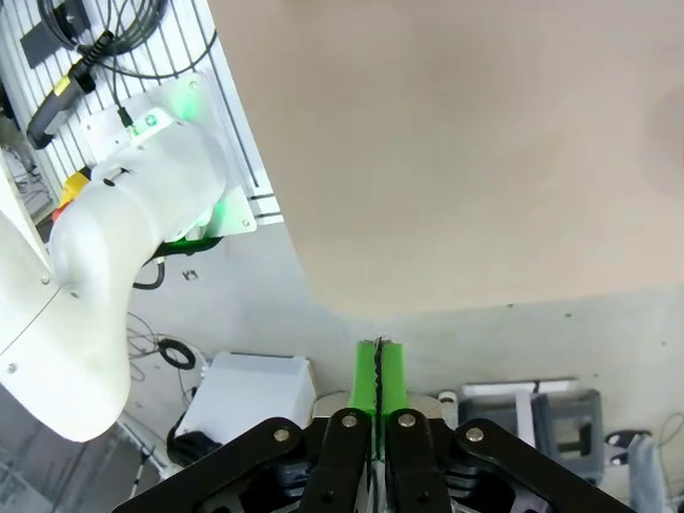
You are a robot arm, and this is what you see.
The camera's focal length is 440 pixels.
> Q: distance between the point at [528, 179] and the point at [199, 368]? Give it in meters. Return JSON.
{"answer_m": 2.03}
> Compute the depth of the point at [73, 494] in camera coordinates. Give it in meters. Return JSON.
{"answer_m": 2.30}
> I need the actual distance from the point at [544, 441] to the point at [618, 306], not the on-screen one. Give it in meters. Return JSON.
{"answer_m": 0.63}
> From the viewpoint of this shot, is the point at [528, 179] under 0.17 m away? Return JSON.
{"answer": false}
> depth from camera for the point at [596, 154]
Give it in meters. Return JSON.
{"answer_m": 0.34}
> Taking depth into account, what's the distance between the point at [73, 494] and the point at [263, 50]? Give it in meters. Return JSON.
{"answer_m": 3.21}
